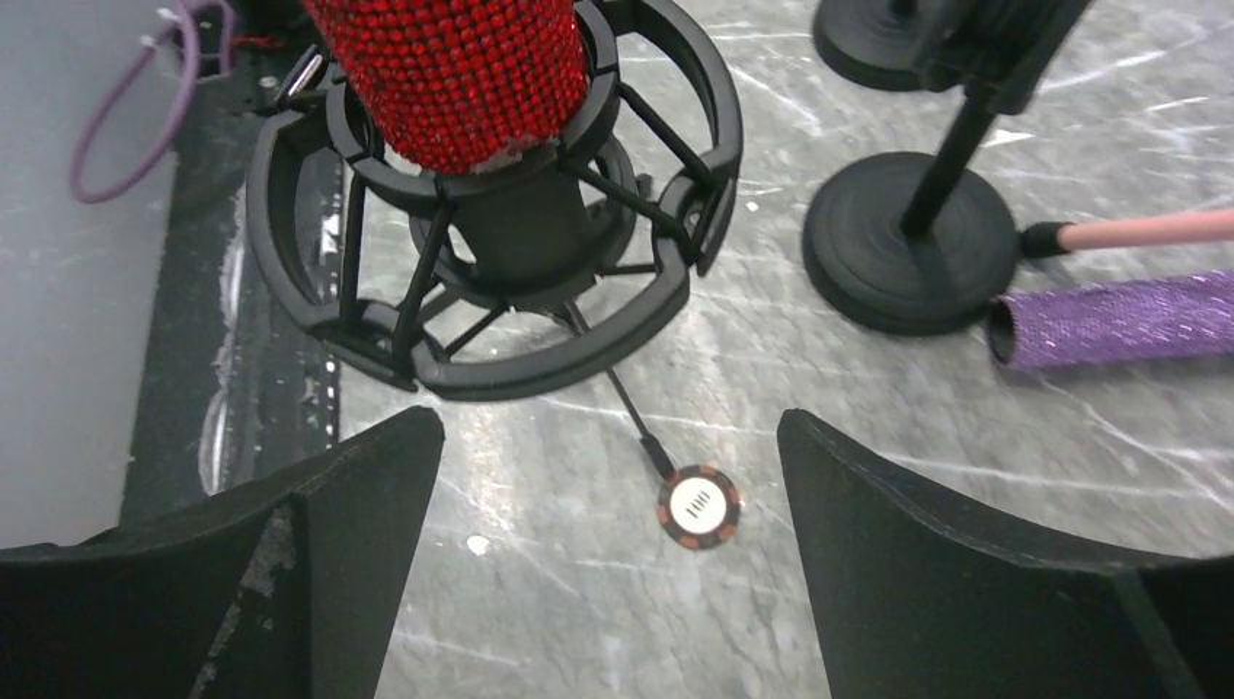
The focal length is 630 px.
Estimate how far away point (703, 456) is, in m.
0.319
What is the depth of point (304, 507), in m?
0.091
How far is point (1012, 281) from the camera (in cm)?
33.2
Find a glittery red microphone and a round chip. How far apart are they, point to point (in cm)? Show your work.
Glittery red microphone: pixel (464, 69), depth: about 8.7 cm
Round chip: pixel (700, 498), depth: about 30.7 cm
Gap across the image: about 12.6 cm
Depth gap = 30.7 - 8.7 = 22.0 cm
Distance = sqrt(gap across the image^2 + depth gap^2) = sqrt(12.6^2 + 22.0^2) = 25.4 cm
